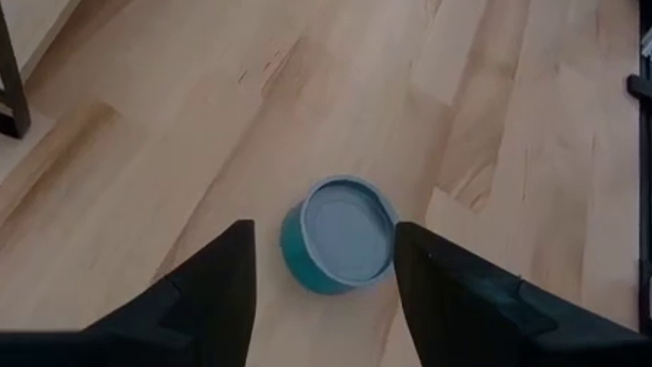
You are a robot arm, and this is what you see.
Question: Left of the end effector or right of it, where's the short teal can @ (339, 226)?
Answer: For the short teal can @ (339, 226), it's right.

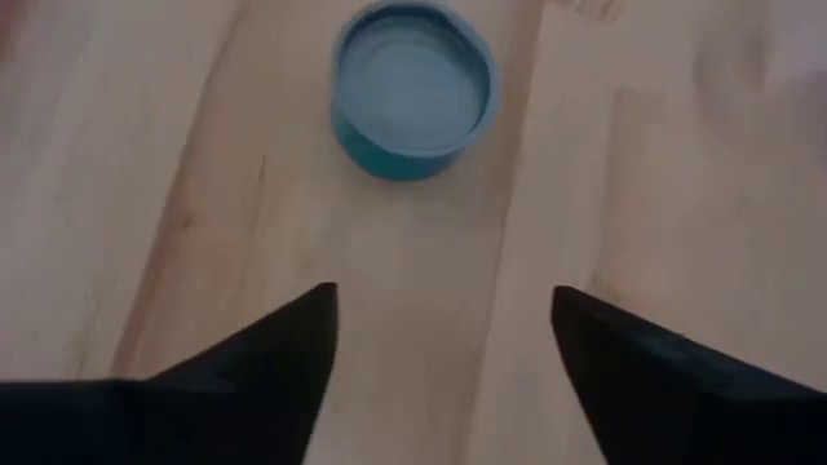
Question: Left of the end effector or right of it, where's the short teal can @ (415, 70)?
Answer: For the short teal can @ (415, 70), it's left.

